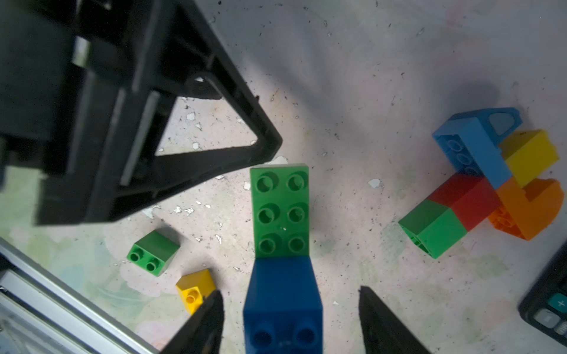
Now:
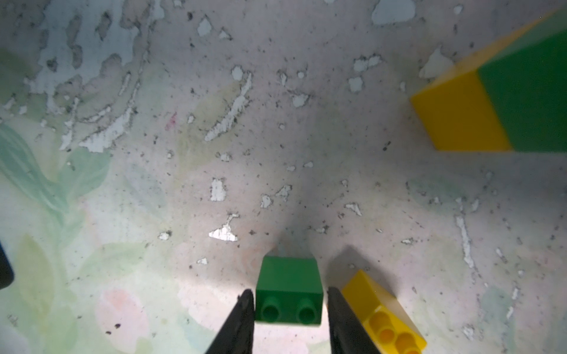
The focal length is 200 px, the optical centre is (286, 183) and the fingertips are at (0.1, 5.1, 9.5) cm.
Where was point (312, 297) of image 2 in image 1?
[157, 261]
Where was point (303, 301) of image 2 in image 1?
[151, 260]
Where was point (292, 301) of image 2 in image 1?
[146, 258]
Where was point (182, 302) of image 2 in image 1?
[104, 231]
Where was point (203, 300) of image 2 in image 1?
[116, 237]
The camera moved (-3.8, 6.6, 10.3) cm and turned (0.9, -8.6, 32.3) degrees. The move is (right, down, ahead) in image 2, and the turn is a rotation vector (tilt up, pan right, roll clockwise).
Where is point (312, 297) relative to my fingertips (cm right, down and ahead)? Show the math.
Same point in image 1: (157, 261)
Lens distortion: small, but non-square pixels can throw off triangulation
Depth by eye ≈ 8.2 cm
Right of the camera ≈ 1.1 cm
Down from the camera ≈ 4.3 cm
Offset = (right, down, depth) - fingertips = (1.1, 4.3, 8.2) - (0.1, 5.1, 9.5) = (1.0, -0.8, -1.3) cm
Between the fingers? maybe
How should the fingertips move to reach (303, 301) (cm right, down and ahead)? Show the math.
Same point in image 1: (151, 260)
Lens distortion: small, but non-square pixels can throw off triangulation
Depth by eye ≈ 8.1 cm
Right of the camera ≈ 0.7 cm
Down from the camera ≈ 4.5 cm
Offset = (right, down, depth) - fingertips = (0.7, 4.5, 8.1) - (0.1, 5.1, 9.5) = (0.6, -0.6, -1.4) cm
Between the fingers? maybe
